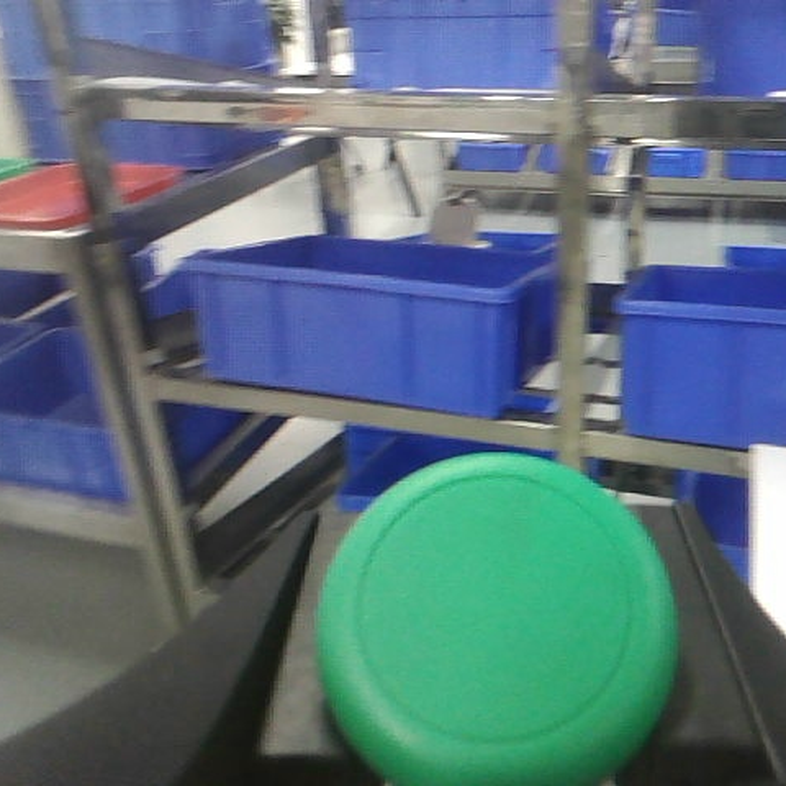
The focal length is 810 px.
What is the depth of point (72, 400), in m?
1.746
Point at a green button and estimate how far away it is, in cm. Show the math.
Position in the image: (500, 614)
Edge pixels: (318, 618), (678, 618)
Size in the image = 678 - 318 = 360 px
True size ≈ 3.6 cm
Depth = focal length × true size / size in the image = 810 × 3.6 / 360 = 8.1 cm
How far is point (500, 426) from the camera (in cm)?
103.3
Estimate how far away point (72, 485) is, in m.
1.438
